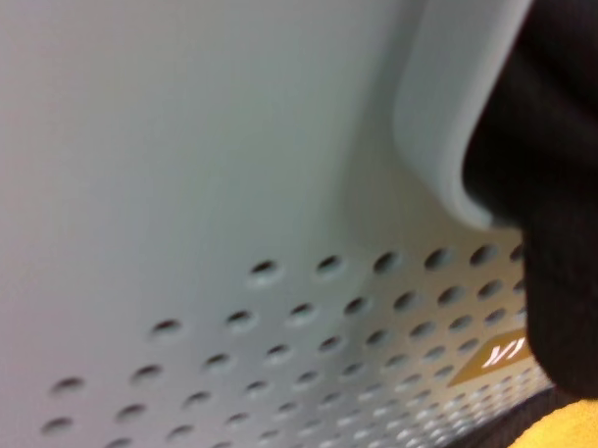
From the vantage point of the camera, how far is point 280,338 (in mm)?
92

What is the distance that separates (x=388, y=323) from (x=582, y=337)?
0.042 m

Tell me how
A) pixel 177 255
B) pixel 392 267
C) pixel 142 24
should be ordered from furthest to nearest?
pixel 392 267 → pixel 177 255 → pixel 142 24

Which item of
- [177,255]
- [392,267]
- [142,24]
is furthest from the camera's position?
[392,267]

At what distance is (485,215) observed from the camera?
70 mm

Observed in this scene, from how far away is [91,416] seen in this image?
8.4 cm

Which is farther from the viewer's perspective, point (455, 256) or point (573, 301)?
point (455, 256)

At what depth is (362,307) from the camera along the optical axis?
9.6cm

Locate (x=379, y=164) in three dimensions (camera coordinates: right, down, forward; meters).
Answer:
(0.009, -0.007, 0.070)

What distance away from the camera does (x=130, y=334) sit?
73 millimetres

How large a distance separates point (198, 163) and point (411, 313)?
0.061 meters

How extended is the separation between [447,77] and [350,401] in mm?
88

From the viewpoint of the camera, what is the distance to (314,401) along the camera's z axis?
0.118 metres

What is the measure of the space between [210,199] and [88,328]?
2.2 centimetres

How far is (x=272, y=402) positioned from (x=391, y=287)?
0.033 metres

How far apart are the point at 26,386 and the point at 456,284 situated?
69 millimetres

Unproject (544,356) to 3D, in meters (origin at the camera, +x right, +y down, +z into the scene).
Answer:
(0.030, 0.016, 0.074)

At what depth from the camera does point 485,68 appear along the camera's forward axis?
0.052 meters

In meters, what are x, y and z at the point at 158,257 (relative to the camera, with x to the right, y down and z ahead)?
(-0.015, 0.004, 0.065)

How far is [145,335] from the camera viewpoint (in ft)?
0.246

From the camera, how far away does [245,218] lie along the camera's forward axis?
66mm

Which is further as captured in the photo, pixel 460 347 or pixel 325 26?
pixel 460 347

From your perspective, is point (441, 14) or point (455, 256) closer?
point (441, 14)
